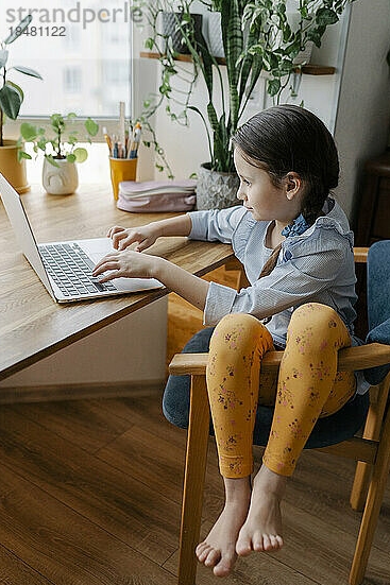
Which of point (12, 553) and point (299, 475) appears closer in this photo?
point (12, 553)

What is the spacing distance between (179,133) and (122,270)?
912mm

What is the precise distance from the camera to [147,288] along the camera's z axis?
1.37m

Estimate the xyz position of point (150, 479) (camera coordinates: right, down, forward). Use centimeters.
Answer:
(-13, 56, 190)

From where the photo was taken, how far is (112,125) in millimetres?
2130

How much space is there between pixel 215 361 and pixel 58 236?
2.06 feet

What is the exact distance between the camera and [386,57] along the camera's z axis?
6.57ft

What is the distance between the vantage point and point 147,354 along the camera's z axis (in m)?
2.30

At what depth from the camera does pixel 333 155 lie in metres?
1.37

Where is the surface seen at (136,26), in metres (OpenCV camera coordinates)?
(-0.19, -0.85, 2.02)

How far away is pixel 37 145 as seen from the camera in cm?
187

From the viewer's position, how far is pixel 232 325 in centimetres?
122

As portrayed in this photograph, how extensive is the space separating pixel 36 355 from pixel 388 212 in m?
1.29

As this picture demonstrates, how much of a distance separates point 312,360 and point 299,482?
0.87 metres

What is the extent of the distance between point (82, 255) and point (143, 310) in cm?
76

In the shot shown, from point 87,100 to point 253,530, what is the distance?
1.47 metres

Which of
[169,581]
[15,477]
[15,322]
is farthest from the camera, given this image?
[15,477]

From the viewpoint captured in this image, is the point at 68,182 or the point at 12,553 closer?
the point at 12,553

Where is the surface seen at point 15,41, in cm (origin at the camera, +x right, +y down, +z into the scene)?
(-55, -76, 194)

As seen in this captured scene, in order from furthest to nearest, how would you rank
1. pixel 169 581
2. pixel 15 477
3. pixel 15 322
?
pixel 15 477 → pixel 169 581 → pixel 15 322

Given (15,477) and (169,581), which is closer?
(169,581)

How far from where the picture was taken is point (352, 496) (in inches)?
71.9

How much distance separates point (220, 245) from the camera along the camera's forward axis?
165 centimetres
